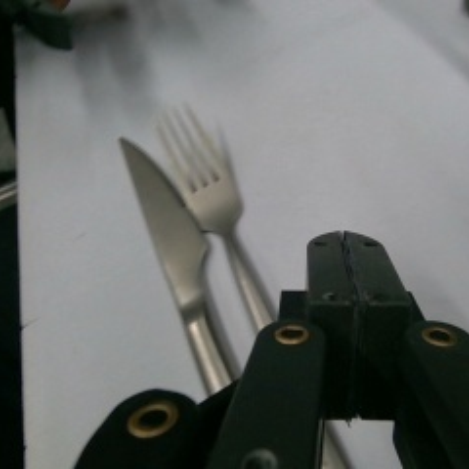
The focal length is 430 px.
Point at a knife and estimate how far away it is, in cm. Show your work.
Position in the image: (178, 241)
Opposite edges: (164, 267), (206, 253)
Size in the image = sqrt((206 - 164)^2 + (267 - 253)^2) = 44 px
Actual size: about 1.9 cm
Depth = focal length * actual size / size in the image = 430 * 1.9 / 44 = 18.6 cm
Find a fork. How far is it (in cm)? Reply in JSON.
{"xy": [202, 172], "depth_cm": 20.7}
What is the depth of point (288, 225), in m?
0.181
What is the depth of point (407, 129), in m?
0.196
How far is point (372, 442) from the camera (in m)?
0.132
